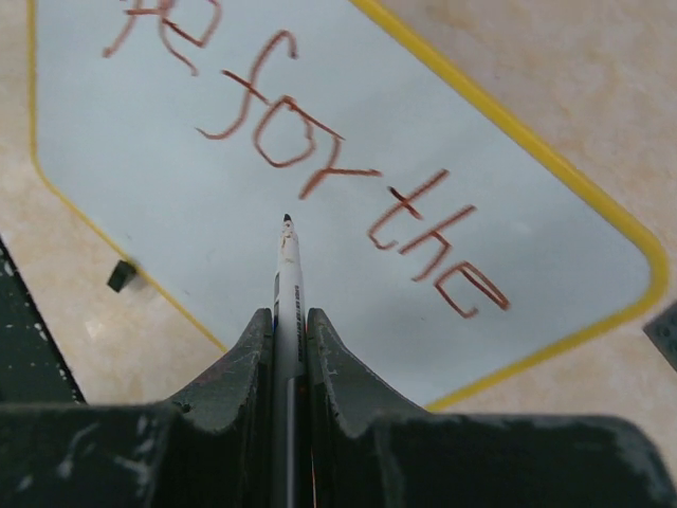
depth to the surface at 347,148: 0.22 m
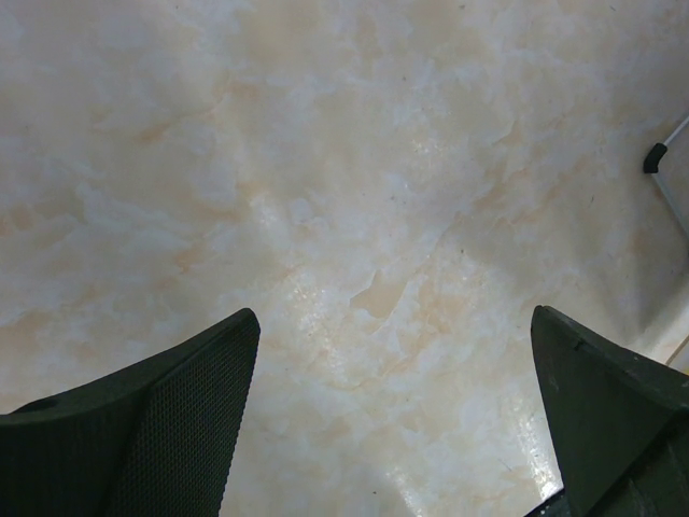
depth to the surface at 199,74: 0.27 m
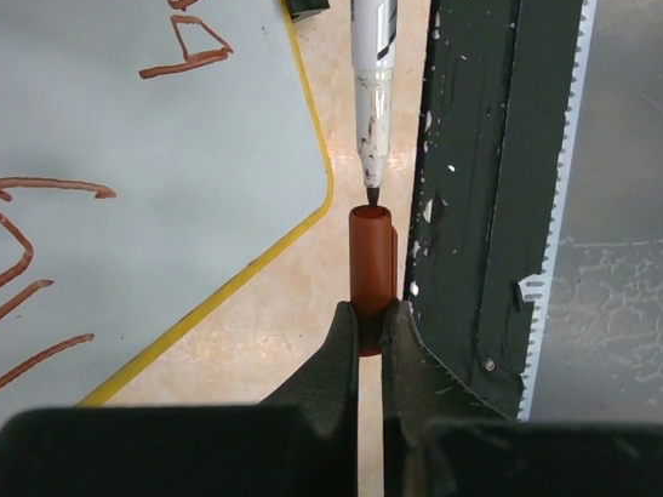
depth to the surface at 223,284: 0.25 m
